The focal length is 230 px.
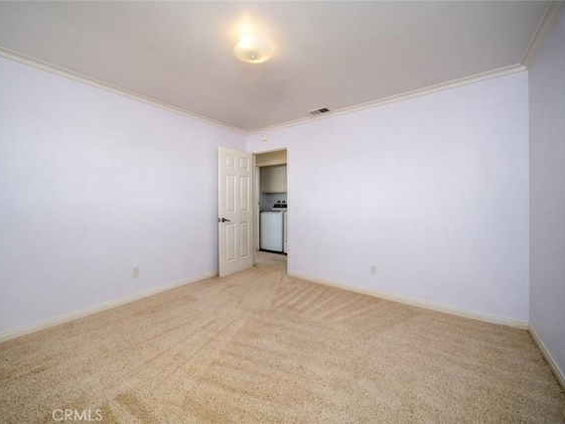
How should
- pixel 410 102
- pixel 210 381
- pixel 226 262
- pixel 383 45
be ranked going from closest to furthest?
pixel 210 381
pixel 383 45
pixel 410 102
pixel 226 262

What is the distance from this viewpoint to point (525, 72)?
88.2 inches

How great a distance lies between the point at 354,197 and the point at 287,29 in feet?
6.88

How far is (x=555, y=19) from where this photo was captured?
1.62 m

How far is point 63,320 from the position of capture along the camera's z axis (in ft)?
7.23

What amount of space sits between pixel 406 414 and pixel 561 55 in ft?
8.07

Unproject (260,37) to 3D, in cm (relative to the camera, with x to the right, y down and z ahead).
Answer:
(-17, -134, 179)

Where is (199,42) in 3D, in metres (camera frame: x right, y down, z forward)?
(-0.66, -1.34, 1.82)

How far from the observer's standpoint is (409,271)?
2.83 m

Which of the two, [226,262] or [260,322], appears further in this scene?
[226,262]

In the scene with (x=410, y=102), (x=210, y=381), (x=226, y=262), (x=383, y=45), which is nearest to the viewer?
(x=210, y=381)

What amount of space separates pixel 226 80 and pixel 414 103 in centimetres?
214

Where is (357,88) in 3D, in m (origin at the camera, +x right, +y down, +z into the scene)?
(0.83, -1.37, 2.64)

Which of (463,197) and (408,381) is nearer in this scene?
(408,381)

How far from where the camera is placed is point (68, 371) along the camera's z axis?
1595 millimetres

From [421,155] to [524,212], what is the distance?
1.04 metres

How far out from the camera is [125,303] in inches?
105

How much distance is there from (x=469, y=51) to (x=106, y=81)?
3.45 m

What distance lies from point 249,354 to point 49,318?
1.98 metres

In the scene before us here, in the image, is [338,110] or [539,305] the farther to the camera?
[338,110]

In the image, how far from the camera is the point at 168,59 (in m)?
2.04

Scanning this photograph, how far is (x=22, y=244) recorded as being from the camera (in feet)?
6.56

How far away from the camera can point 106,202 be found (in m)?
2.53
